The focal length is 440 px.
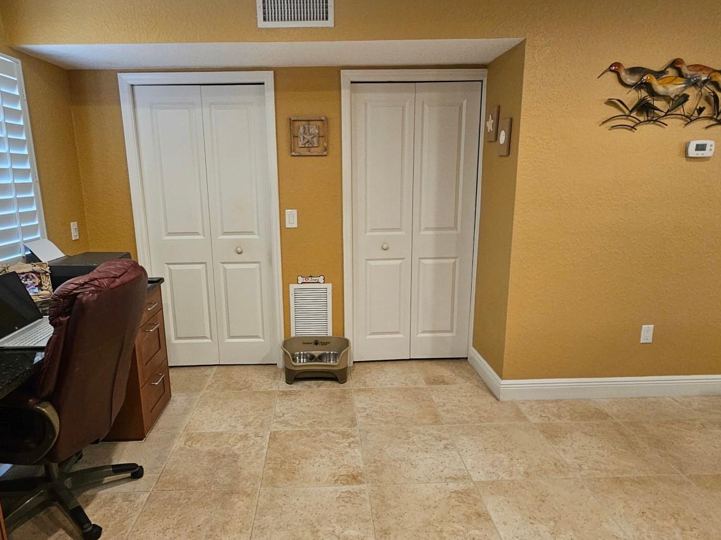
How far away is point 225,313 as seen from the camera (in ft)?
10.4

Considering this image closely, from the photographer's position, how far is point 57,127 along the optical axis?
102 inches

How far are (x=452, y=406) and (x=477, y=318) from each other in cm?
76

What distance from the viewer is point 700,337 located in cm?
282

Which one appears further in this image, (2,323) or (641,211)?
(641,211)

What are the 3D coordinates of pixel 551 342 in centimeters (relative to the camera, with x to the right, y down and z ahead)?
(116, 45, 276)

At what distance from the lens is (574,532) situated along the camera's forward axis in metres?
1.76

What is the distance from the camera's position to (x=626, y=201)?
2.61 metres

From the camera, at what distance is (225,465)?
2.10 m

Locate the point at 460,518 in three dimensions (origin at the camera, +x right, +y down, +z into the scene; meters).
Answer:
(0.41, 1.03, 1.81)

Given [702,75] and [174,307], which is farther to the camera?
[174,307]

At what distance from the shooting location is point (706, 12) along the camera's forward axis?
2.45 metres

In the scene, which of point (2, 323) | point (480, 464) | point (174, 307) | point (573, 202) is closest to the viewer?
point (2, 323)

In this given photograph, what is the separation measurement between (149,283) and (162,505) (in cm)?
119

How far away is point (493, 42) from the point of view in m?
2.46

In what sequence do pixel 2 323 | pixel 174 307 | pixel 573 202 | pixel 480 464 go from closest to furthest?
pixel 2 323, pixel 480 464, pixel 573 202, pixel 174 307

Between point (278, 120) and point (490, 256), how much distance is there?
166 centimetres

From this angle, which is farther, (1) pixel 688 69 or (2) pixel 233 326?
(2) pixel 233 326

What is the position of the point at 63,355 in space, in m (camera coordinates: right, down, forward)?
(-1.01, 0.29, 1.41)

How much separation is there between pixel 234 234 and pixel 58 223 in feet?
3.48

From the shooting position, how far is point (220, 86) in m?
2.86

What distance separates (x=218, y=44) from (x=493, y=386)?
259cm

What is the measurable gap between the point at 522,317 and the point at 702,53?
66.4 inches
